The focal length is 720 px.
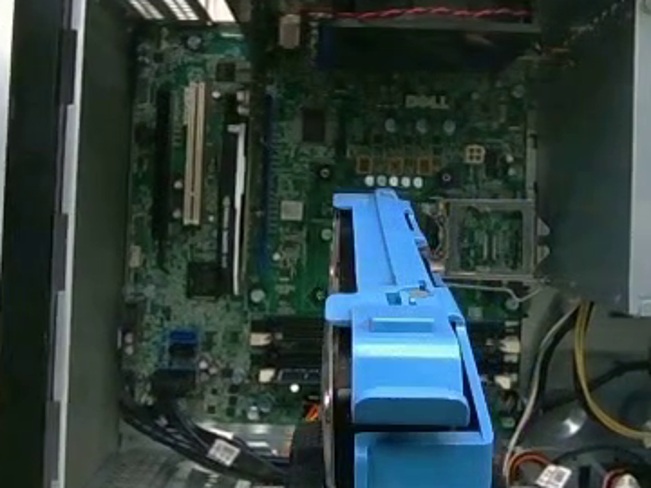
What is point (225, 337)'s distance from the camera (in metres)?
0.45

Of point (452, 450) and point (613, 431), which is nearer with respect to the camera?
point (452, 450)

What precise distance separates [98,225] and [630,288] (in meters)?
0.26

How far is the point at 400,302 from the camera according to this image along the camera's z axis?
0.13 m

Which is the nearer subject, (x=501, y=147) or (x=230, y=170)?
(x=230, y=170)

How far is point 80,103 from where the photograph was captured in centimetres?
29.3

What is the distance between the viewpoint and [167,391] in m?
0.43

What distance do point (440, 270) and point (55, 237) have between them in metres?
0.23

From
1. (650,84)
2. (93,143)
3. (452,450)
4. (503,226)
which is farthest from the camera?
(503,226)

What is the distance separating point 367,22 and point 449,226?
0.17m

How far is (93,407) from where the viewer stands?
393 millimetres

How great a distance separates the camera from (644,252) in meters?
0.30

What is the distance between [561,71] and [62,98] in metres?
0.26

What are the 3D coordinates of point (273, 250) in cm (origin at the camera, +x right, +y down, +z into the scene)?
(-3.1, 0.3, 44.2)

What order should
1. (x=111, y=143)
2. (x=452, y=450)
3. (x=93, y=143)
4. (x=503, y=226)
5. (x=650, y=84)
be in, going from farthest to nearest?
1. (x=503, y=226)
2. (x=111, y=143)
3. (x=93, y=143)
4. (x=650, y=84)
5. (x=452, y=450)

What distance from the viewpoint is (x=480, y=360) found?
1.430ft

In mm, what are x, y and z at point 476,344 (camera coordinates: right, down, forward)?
(91, 60, 437)

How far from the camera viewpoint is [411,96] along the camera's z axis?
1.431 feet

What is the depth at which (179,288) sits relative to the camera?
445mm

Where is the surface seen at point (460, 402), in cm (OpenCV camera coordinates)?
(2.0, 2.3, 10.9)

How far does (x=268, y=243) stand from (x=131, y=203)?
8.7 centimetres

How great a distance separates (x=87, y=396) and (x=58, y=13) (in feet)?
0.65

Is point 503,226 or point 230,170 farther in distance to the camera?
point 503,226
